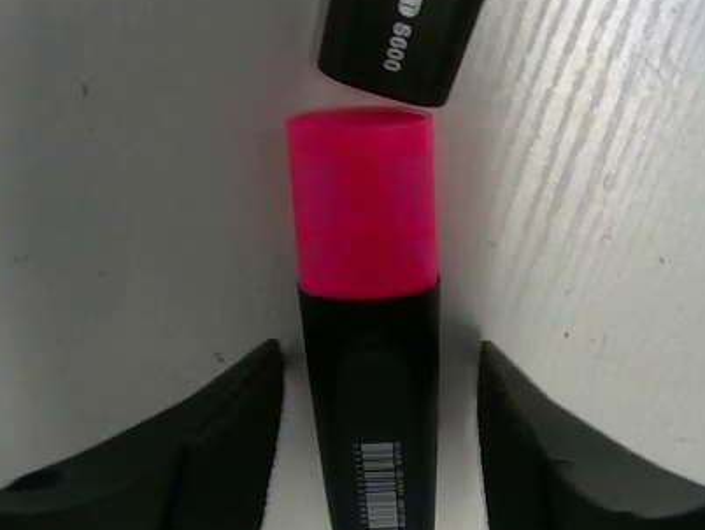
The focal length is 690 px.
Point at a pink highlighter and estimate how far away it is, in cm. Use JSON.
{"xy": [362, 162], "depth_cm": 11.8}
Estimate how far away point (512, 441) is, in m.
0.10
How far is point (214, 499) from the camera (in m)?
0.10
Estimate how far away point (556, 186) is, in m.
0.14
